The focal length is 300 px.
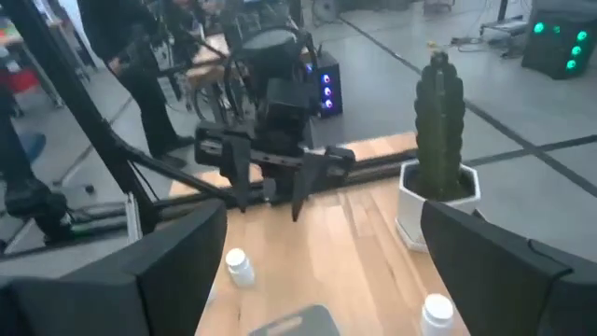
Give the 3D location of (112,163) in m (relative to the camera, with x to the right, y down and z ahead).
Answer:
(-0.415, -0.009, 0.668)

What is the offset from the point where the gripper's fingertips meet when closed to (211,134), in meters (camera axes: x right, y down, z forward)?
(-0.108, -0.055, 0.226)

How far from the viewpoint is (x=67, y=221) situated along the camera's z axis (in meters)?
0.805

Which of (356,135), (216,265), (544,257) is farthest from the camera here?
(356,135)

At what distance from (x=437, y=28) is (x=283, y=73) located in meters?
5.218

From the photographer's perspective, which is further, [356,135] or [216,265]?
[356,135]

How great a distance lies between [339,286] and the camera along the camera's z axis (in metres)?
0.561

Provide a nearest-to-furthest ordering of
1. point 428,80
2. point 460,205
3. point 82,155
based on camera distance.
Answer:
point 428,80, point 460,205, point 82,155

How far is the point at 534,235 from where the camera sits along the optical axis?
5.198 feet

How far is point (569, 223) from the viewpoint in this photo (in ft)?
5.274

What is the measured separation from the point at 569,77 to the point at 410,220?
349.1 cm

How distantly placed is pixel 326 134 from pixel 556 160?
1.659m

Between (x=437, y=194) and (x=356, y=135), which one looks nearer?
(x=437, y=194)

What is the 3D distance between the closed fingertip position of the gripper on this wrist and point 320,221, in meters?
0.602

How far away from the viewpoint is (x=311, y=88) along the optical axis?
1.110ft

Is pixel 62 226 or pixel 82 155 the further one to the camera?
pixel 82 155

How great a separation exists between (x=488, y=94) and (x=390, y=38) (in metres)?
2.165

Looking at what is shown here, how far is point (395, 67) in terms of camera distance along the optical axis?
147.25 inches

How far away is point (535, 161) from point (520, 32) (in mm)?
2479

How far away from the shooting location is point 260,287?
58.5 centimetres

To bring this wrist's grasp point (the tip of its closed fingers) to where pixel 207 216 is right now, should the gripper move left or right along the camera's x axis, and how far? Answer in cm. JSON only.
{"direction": "left", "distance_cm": 3.9}

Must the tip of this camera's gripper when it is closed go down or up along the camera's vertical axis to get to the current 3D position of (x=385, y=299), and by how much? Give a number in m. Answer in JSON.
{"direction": "down", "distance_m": 0.210}

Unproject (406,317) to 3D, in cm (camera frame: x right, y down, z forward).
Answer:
(17.6, 24.6, 49.4)

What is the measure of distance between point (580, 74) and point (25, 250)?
164.99 inches

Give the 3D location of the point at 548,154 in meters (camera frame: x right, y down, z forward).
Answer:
(1.736, -0.094, 2.078)

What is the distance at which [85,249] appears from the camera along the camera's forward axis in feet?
2.466

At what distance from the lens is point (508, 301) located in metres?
0.067
